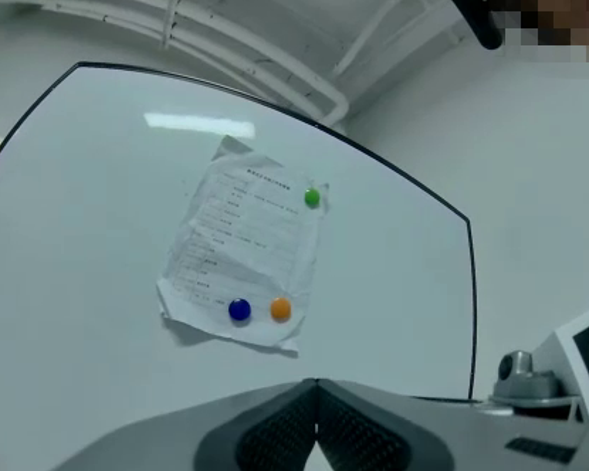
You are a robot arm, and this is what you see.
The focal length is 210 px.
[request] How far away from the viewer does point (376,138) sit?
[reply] 1.592 m
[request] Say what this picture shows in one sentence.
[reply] It shows a wrinkled printed page fixed to a whiteboard with three coloured magnets, seen from above a gripper.
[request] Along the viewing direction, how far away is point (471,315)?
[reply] 0.441 m
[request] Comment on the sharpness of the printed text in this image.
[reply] The text on the paper is too small and blurry to read clearly.
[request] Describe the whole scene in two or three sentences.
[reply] A crumpled sheet of printed paper is held on a whiteboard by green, blue and orange round magnets. White pipes run along the ceiling above the board, and a grey device stands at the lower right. The dark gripper of the camera's own arm or tool is visible at the bottom edge.
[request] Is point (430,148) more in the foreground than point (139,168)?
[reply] No
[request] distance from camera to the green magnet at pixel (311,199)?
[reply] 0.377 m
